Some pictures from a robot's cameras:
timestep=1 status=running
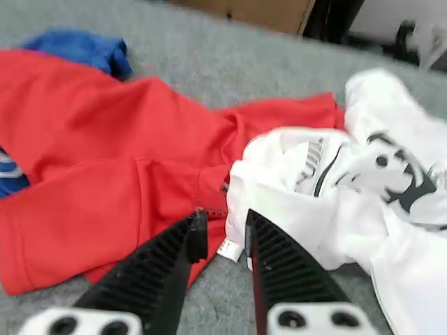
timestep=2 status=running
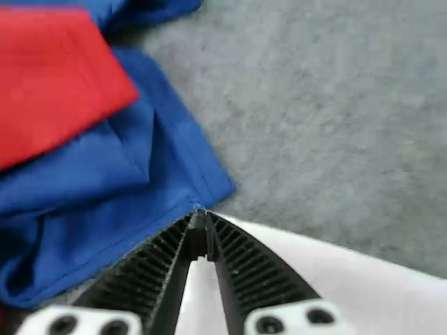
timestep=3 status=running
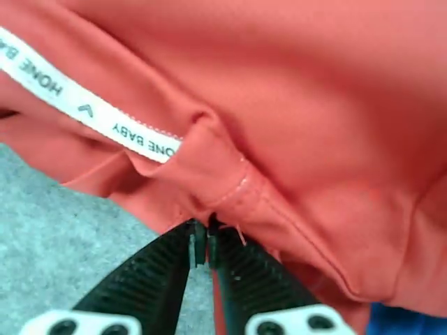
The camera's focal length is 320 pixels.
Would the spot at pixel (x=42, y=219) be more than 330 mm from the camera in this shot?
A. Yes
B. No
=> B
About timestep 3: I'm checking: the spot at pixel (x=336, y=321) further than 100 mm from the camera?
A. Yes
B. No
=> B
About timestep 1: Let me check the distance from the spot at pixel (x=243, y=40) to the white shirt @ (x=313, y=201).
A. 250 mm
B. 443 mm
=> A
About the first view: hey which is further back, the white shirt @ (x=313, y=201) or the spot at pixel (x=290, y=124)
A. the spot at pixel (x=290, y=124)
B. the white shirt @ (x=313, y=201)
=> A
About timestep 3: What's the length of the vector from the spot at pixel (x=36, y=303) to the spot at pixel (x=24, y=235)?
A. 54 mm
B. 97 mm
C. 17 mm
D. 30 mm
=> D
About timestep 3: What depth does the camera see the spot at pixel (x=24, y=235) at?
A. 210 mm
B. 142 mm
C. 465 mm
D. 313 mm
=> B
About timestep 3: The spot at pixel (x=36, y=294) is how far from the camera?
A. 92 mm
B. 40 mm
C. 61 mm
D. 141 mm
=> D
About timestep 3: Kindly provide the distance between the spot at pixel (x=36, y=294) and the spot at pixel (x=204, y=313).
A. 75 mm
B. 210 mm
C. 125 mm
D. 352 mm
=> A
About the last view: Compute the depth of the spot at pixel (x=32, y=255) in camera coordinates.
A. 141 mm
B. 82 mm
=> A
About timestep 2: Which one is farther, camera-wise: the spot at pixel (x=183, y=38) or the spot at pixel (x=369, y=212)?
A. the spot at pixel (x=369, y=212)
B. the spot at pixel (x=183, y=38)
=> B
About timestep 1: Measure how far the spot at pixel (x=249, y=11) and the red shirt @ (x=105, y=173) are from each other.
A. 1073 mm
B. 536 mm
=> A
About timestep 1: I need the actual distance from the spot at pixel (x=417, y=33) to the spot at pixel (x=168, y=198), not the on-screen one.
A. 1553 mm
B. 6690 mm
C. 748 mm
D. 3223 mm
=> A
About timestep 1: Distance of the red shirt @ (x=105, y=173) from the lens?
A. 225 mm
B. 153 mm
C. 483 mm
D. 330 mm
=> A
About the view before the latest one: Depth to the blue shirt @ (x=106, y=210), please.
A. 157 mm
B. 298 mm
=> A
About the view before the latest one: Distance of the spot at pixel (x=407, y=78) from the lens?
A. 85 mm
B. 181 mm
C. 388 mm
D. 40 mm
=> B
